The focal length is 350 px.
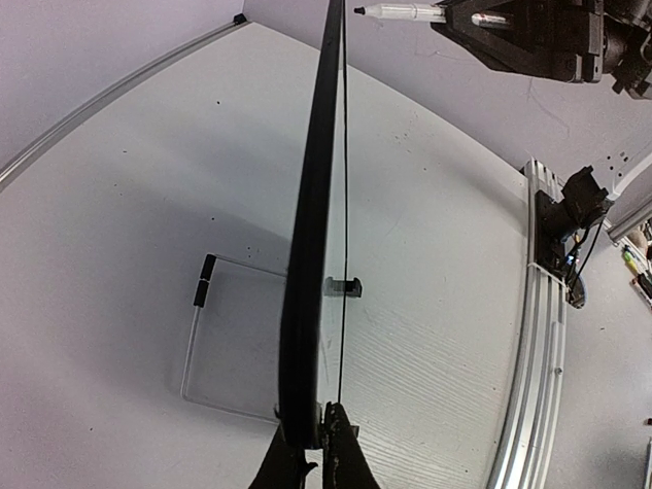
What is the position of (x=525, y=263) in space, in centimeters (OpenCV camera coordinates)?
(33.4, 3.2, 52.2)

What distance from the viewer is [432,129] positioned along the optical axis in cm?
62.8

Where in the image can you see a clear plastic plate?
[232,342]

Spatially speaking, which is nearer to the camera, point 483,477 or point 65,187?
point 483,477

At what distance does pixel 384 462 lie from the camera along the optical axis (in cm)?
30.9

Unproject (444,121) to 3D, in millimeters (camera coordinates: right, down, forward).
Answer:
(241, -247, 655)

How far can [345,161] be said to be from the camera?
505 millimetres

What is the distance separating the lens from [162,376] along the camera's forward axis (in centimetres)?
29.1

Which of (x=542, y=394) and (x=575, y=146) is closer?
(x=542, y=394)

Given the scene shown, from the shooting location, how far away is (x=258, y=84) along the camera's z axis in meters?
0.54

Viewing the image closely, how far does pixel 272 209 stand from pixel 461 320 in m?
0.28

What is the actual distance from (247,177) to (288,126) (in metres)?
0.13

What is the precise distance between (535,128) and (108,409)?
32.52 inches

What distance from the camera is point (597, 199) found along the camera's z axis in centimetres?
44.3

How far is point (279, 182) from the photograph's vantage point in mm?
450

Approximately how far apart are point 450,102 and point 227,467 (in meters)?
0.73

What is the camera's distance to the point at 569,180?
0.49m

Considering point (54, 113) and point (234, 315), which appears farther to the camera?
point (54, 113)
